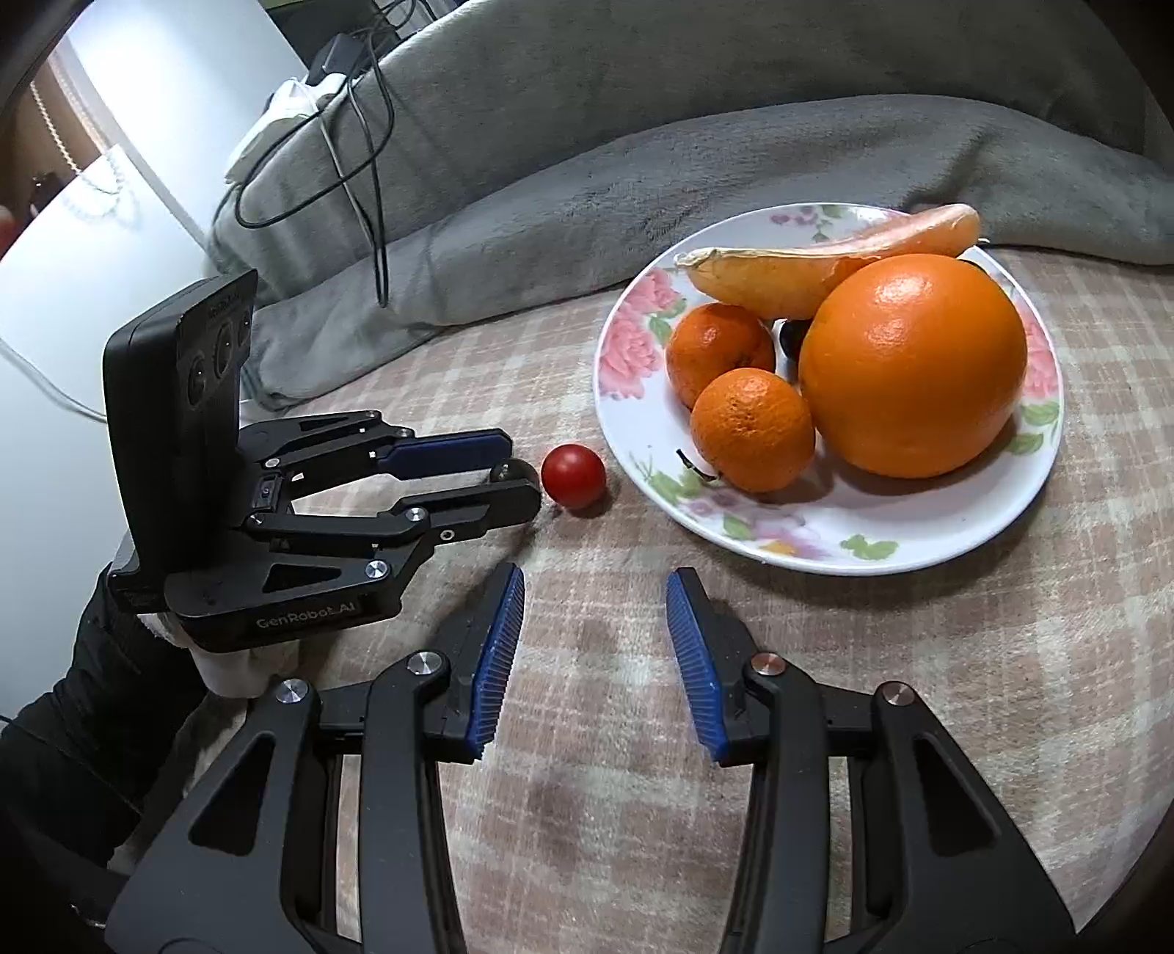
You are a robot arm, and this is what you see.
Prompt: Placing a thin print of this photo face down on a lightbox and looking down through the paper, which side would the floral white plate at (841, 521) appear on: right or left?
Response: Left

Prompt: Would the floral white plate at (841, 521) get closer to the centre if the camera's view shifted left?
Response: No

